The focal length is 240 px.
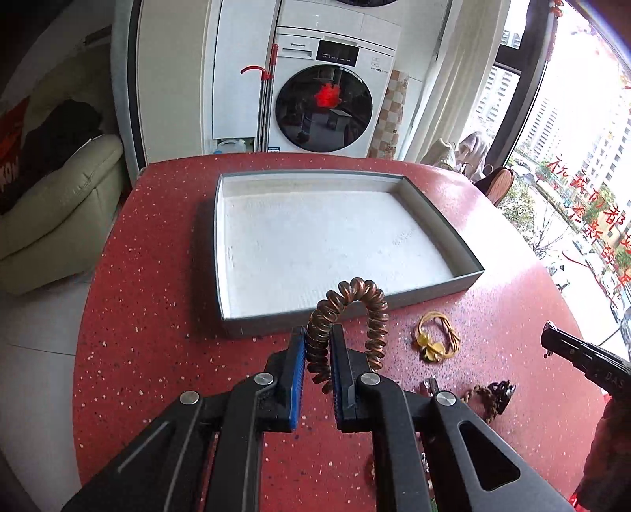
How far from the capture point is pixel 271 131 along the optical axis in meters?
1.05

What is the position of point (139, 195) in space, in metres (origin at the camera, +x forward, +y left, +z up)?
(0.288, 0.275, 0.113)

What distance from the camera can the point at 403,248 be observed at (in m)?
0.29

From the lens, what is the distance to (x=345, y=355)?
0.09m

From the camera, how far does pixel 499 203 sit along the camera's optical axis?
78.2 centimetres

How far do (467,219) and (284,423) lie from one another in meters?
0.46

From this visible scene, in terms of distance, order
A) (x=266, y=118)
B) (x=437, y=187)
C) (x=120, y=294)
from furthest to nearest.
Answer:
(x=266, y=118) > (x=437, y=187) > (x=120, y=294)

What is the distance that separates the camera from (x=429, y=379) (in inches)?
7.00

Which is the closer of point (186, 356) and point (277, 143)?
point (186, 356)

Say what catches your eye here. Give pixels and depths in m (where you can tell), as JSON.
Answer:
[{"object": "grey tray", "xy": [244, 326], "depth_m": 0.172}, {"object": "sofa", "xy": [51, 219]}, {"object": "brown spiral hair tie", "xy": [357, 293]}, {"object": "black clip", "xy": [497, 393], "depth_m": 0.173}, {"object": "washing machine", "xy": [323, 106], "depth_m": 1.008}]

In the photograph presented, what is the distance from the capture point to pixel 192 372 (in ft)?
0.53

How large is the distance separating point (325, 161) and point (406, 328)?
340 millimetres

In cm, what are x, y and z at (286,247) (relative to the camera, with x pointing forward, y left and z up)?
(26.0, 3.4, 2.4)

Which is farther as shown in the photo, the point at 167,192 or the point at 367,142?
the point at 367,142

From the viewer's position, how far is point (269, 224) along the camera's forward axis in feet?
0.92

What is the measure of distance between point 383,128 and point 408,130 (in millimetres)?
242

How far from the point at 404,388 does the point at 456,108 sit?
1256mm

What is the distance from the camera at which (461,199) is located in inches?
17.59
